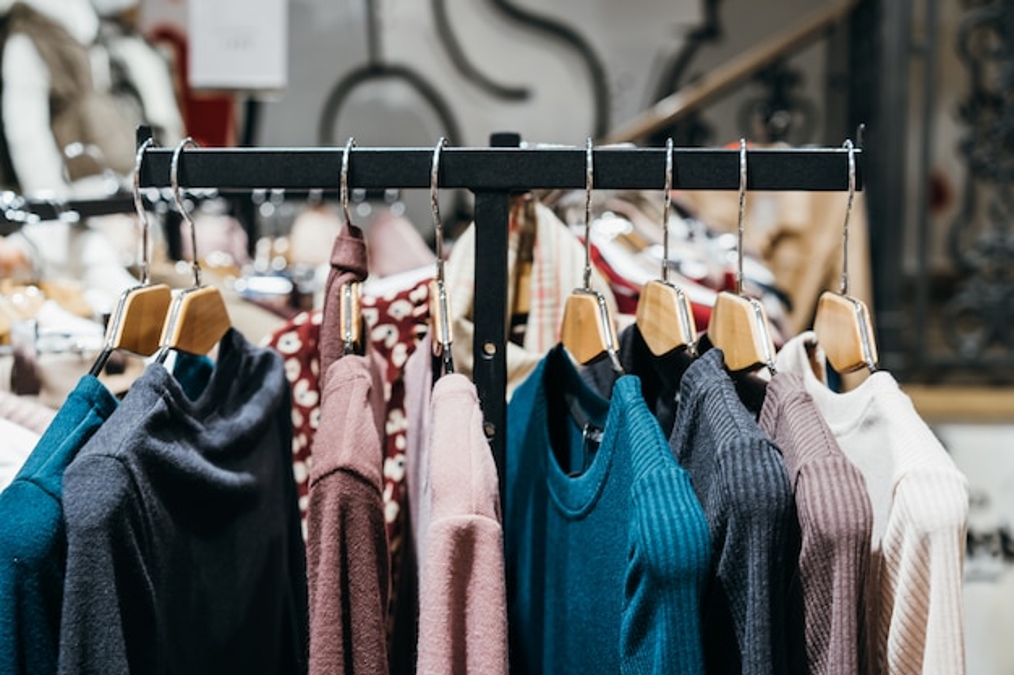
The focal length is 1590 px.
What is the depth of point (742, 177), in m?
1.186
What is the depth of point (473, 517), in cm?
106.8
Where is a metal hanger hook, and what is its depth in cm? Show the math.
Location: (847, 217)
Opposite edges: (843, 293), (851, 140)
Span in pixels = sqrt((851 - 843)^2 + (293 - 140)^2) = 153 px
Real span: about 11.9 cm
Depth = focal length * real span / span in pixels = 1590 * 11.9 / 153 = 123.7 cm
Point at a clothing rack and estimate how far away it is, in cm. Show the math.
Location: (494, 203)
Opposite edges: (144, 183), (859, 188)
Span in pixels = sqrt((859 - 144)^2 + (188 - 183)^2) = 715 px
Real span: about 53.9 cm
Depth = focal length * real span / span in pixels = 1590 * 53.9 / 715 = 119.9 cm
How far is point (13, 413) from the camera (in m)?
1.234
